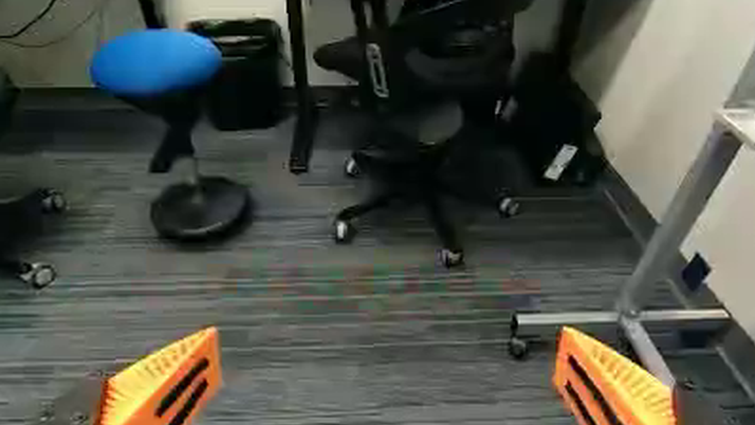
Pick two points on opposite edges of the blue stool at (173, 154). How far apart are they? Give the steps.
True size ≈ 57.9 cm
Endpoints: (149, 31), (191, 239)
Size in the image = √((191 − 149)² + (239 − 31)²) = 212 px
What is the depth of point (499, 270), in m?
1.385
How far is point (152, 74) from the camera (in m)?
1.067
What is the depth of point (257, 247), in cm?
143.4
